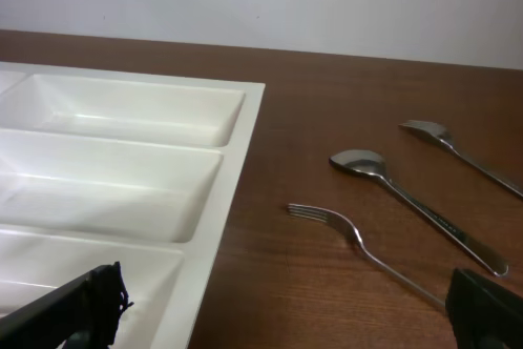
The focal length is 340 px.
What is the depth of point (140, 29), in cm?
59.0
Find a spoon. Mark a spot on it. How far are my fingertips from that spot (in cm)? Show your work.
Where the fingertips would meet: pixel (281, 283), depth ≈ 9.5 cm
Spoon: pixel (361, 163), depth ≈ 35.1 cm
Forward = object depth − fingertip depth = 35.1 − 9.5 = 25.6 cm
Right of the fingertips ≈ 8.2 cm
Down from the fingertips ≈ -3.0 cm
Distance = √(forward² + right² + down²) = √(25.6² + 8.2² + (-3.0)²) = 27.0 cm
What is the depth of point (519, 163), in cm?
37.7
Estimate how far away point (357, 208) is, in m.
0.318
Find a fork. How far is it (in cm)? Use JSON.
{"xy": [429, 131], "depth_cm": 39.9}
